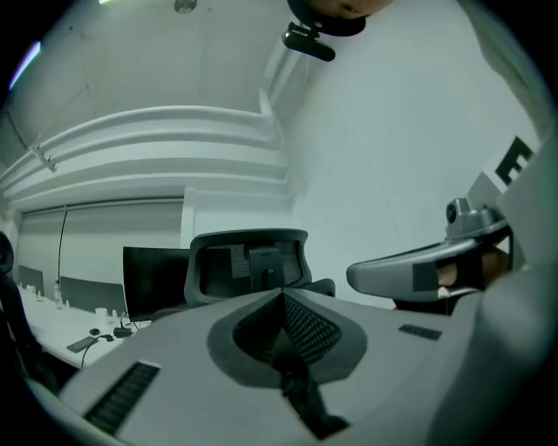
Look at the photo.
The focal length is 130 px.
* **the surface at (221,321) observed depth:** 5.8 centimeters.
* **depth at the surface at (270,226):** 119.1 centimeters.
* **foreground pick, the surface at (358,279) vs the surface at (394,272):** The surface at (394,272).
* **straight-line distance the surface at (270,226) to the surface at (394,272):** 112.8 centimeters.
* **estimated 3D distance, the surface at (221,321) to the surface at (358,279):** 11.0 centimeters.
